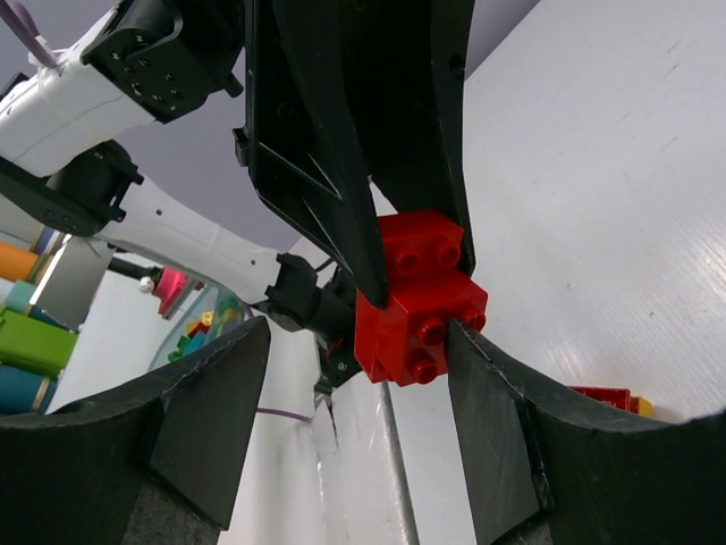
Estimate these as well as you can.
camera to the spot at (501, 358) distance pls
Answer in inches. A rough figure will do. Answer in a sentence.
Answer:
From where the picture was taken, the spot at (501, 358) is about 4in away.
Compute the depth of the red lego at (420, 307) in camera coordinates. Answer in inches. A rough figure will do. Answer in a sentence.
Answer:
The distance from the camera to the red lego at (420, 307) is 6in.
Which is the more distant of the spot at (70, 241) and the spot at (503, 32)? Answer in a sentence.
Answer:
Between the spot at (503, 32) and the spot at (70, 241), the one that lies farther from the camera is the spot at (70, 241).
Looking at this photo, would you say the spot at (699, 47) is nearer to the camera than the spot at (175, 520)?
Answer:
no
